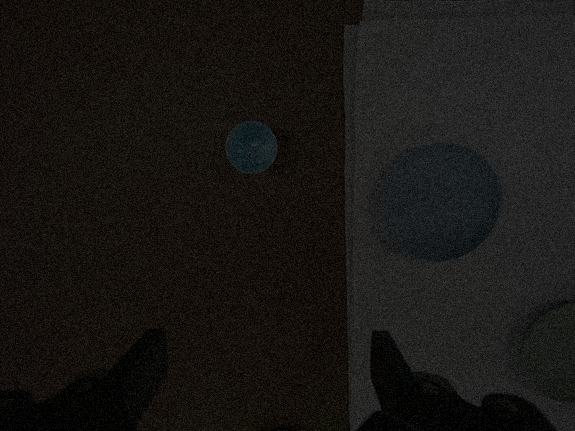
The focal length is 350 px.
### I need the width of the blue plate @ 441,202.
~19.9 cm.

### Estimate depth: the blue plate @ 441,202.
~58.5 cm.

